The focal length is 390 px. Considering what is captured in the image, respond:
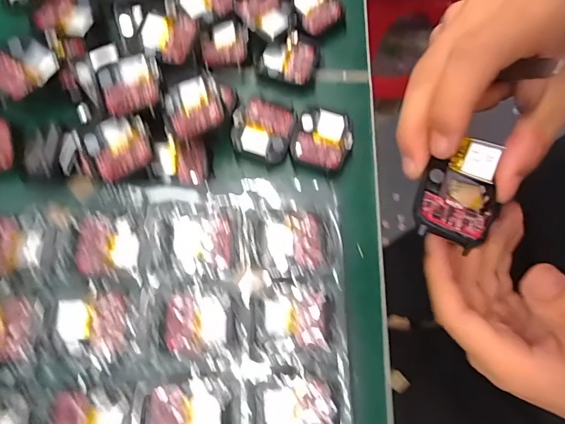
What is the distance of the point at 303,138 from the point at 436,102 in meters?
0.116

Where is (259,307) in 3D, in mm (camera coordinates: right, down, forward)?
(-13, 56, 235)

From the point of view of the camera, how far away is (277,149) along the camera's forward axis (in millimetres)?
265

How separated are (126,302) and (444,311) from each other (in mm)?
176

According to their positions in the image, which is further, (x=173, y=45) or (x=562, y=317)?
(x=173, y=45)

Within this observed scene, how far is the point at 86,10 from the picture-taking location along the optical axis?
283 millimetres

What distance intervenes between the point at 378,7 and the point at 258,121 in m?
0.651

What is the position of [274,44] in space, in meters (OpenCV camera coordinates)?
(-0.005, -0.120, 0.284)

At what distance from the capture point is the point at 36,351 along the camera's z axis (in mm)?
224

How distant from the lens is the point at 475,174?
184mm

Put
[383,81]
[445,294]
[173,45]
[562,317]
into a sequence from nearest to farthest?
[562,317]
[445,294]
[173,45]
[383,81]

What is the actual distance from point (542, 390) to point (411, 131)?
5.86 inches

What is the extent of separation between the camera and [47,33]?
0.273 metres

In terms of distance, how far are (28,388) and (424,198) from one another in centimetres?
22.7

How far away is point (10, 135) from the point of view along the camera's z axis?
0.270 m

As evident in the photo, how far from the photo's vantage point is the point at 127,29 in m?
0.278

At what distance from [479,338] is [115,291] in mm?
201

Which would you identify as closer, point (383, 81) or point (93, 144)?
point (93, 144)

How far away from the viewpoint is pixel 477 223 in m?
0.178

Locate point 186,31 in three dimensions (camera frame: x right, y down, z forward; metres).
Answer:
(-0.063, -0.120, 0.268)

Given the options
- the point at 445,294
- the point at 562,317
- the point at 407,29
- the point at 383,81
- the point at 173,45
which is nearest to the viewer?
the point at 562,317

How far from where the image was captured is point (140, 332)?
226 mm

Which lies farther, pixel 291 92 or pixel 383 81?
pixel 383 81
